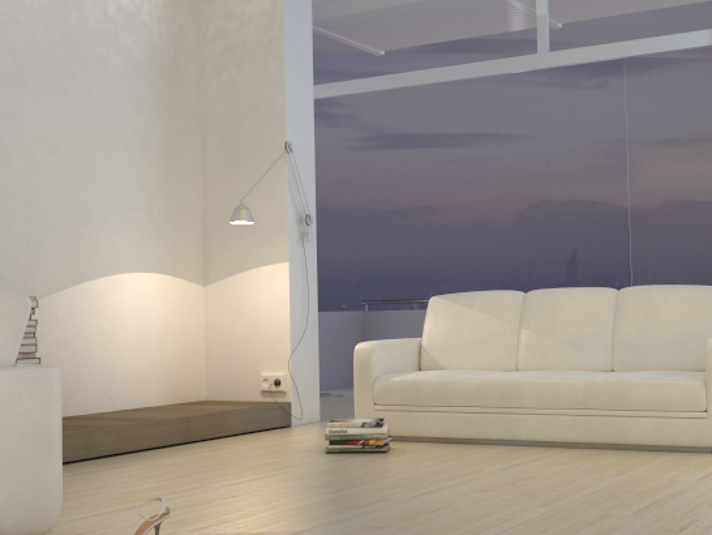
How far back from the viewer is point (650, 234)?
29.8ft

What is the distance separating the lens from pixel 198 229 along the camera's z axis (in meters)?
8.01

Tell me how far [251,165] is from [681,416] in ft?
11.3

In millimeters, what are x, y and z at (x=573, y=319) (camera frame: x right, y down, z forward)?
(1261, 299, 6708)

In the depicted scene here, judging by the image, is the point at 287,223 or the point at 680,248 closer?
the point at 287,223

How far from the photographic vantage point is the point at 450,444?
639cm

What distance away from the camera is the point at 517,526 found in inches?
152

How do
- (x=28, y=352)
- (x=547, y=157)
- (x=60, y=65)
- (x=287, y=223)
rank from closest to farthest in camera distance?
(x=28, y=352), (x=60, y=65), (x=287, y=223), (x=547, y=157)

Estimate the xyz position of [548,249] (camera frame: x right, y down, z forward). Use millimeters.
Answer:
(2438, -223, 14641)

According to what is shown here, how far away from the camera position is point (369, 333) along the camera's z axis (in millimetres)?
11613

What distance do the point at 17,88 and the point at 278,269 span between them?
81.6 inches

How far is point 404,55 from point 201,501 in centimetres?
1059

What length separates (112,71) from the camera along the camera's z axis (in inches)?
288

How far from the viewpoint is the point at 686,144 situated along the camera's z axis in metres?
8.96

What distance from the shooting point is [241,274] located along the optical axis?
7872 millimetres

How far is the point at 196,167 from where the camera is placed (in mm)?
8012

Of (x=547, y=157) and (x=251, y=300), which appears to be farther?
(x=547, y=157)

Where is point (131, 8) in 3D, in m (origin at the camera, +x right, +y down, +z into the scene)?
(-1.46, -1.68, 7.49)

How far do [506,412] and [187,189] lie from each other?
2.89 metres

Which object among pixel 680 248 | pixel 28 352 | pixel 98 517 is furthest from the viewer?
pixel 680 248

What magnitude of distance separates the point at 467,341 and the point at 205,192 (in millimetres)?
2237

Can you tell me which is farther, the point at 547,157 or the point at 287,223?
the point at 547,157

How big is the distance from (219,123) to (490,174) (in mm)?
7080
